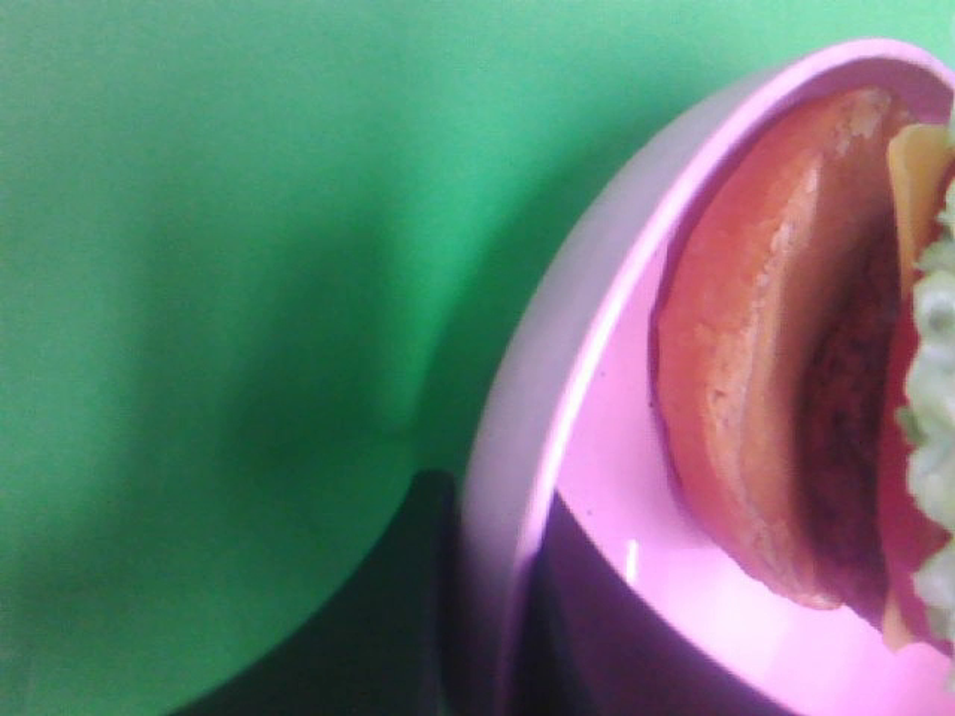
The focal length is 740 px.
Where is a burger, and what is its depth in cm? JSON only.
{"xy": [776, 403], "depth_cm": 12.5}
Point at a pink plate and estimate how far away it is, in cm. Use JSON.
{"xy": [584, 446], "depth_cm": 12.7}
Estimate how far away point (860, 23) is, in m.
0.182
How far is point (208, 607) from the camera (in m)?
0.115
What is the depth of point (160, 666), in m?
0.112
